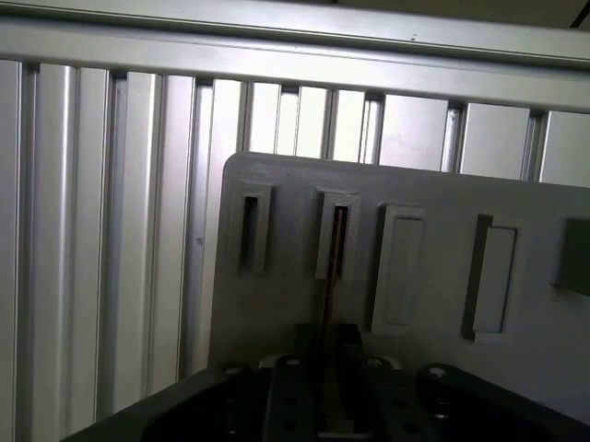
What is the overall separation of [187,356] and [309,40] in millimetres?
163

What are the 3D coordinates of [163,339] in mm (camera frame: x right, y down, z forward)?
(-65, 56, 178)

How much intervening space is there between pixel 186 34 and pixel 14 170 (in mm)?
103

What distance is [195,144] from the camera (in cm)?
17.1

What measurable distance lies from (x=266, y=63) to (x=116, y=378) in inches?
6.64

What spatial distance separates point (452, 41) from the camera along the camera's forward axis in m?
0.17

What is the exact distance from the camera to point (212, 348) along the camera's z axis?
17.1 centimetres

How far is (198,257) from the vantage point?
175mm

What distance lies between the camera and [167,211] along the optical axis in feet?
0.56

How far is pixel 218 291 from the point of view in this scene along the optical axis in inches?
6.62

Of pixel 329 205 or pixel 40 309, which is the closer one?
pixel 329 205

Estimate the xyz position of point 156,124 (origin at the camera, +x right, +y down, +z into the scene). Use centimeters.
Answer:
(-6.5, -4.7, 16.9)

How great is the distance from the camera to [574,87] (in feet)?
0.56

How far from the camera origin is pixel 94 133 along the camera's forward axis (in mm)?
168

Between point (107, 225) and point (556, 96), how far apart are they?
22.2 cm

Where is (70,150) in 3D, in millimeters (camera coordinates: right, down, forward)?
(-105, -35, 169)

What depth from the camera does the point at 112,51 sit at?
0.16 metres

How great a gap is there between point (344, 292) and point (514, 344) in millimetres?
87

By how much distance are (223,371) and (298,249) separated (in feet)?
0.23
